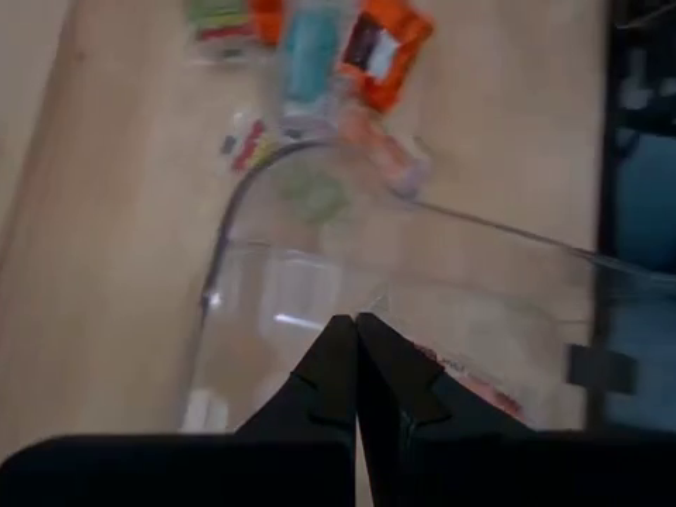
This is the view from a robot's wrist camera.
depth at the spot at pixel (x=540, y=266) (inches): 12
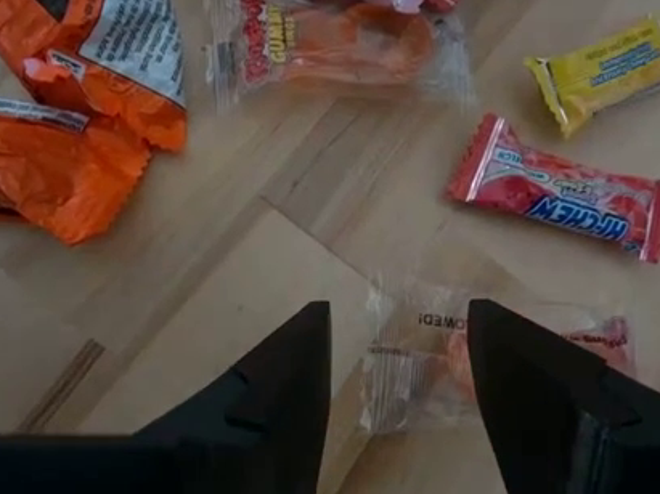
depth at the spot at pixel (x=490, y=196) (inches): 5
